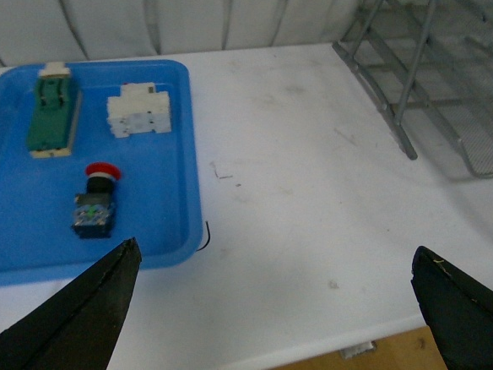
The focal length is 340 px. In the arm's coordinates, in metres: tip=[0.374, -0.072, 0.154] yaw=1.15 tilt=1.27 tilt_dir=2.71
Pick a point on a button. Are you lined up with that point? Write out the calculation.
Button: at (97, 203)
Where the gripper would land if it went straight down: below the image
Gap right in the image ~ -0.142 m
Gap up in the image ~ 0.154 m
Image right, in the arm's axes = (cos(yaw), sin(yaw)) = (cos(1.15), sin(1.15)) = (0.408, 0.913)
Image up, in the arm's axes = (-sin(yaw), cos(yaw)) = (-0.913, 0.408)
Move = gap right * image right + gap up * image up = -0.142 * (0.408, 0.913) + 0.154 * (-0.913, 0.408) = (-0.199, -0.067) m
New position = tip + move = (0.374, -0.072) + (-0.199, -0.067) = (0.175, -0.139) m
Length of the move = sqrt((-0.199)**2 + (-0.067)**2) = 0.210 m
Lined up (within 0.02 m)? 0.210 >= 0.02, so no
